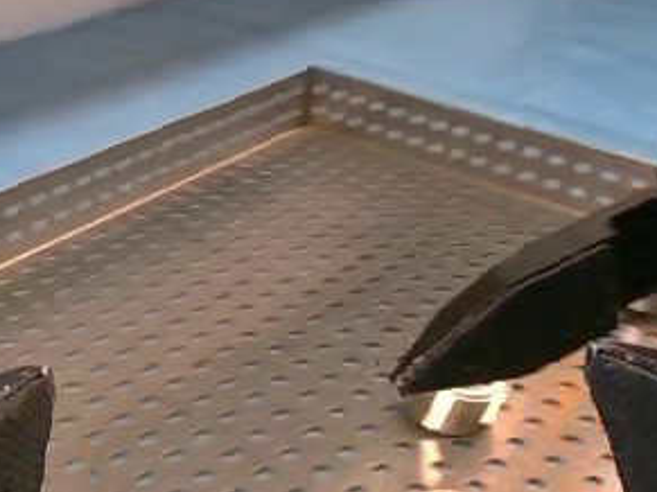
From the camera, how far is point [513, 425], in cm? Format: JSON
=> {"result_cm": 33.8}
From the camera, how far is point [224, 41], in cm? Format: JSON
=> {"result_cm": 72.2}
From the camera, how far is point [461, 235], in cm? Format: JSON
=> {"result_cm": 46.4}
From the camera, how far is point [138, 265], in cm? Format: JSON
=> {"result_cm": 40.6}
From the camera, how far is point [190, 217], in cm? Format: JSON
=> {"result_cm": 45.1}
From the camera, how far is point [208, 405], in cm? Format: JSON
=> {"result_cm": 33.0}
